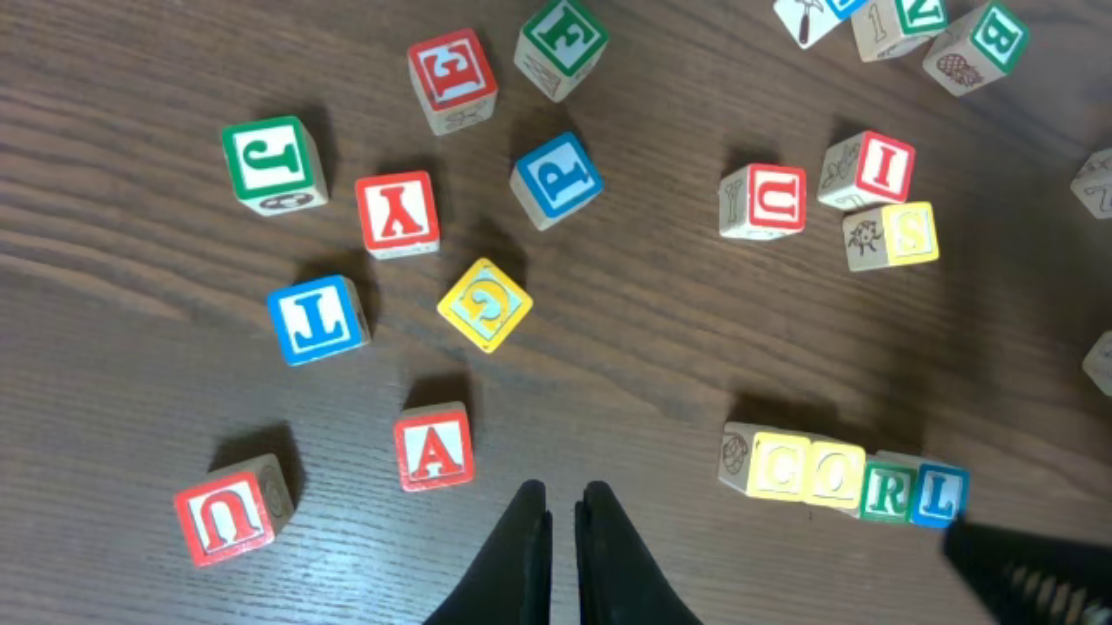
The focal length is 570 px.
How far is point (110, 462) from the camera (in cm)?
23.6
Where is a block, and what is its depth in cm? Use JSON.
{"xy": [233, 509], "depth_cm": 21.7}
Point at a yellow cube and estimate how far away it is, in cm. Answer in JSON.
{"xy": [483, 306], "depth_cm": 23.7}
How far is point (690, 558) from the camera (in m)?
0.285
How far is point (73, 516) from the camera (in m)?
0.233
